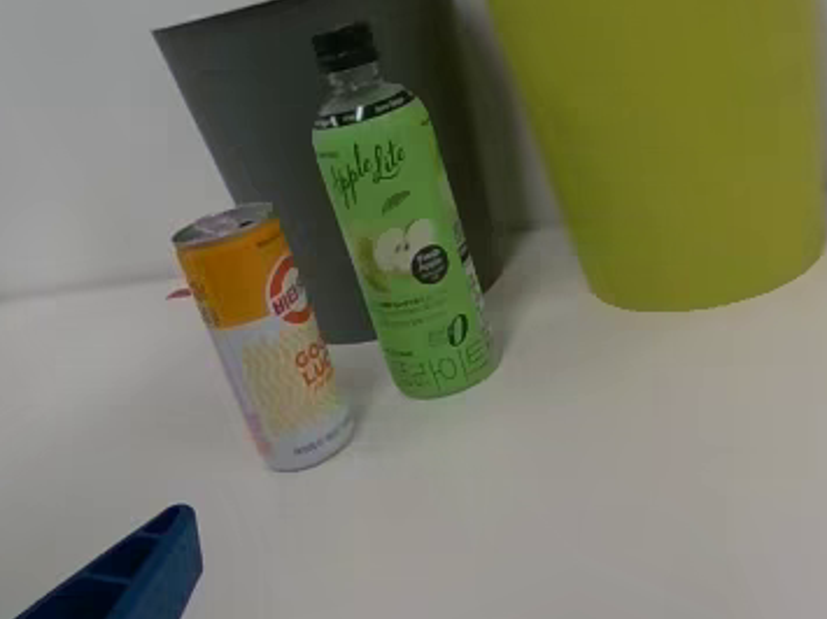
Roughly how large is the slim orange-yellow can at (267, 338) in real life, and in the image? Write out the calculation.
True size ≈ 13.8 cm
Edges: (218, 214), (317, 462)
Apparent size = sqrt((317 - 218)^2 + (462 - 214)^2) = 267 px
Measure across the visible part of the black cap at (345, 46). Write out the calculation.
True size ≈ 2.9 cm
Edges: (315, 55), (371, 40)
Apparent size = sqrt((371 - 315)^2 + (55 - 40)^2) = 58 px
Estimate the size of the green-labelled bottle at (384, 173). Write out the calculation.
True size ≈ 20.3 cm
Edges: (337, 31), (456, 389)
Apparent size = sqrt((456 - 337)^2 + (389 - 31)^2) = 377 px
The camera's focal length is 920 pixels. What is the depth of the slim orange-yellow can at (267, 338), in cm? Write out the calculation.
Depth = focal length * true size / apparent size = 920 * 13.8 / 267 = 47.6 cm
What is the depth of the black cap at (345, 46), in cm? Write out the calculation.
Depth = focal length * true size / apparent size = 920 * 2.9 / 58 = 46.0 cm
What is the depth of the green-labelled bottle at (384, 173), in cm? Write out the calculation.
Depth = focal length * true size / apparent size = 920 * 20.3 / 377 = 49.5 cm
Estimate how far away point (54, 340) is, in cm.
77.6
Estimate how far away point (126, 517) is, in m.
0.475
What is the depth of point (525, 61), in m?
0.516
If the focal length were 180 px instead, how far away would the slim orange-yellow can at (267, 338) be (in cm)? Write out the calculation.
Depth = focal length * true size / apparent size = 180 * 13.8 / 267 = 9.3 cm
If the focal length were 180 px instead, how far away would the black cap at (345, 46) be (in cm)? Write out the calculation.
Depth = focal length * true size / apparent size = 180 * 2.9 / 58 = 9.0 cm
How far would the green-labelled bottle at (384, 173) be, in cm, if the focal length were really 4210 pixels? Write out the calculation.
Depth = focal length * true size / apparent size = 4210 * 20.3 / 377 = 226.7 cm
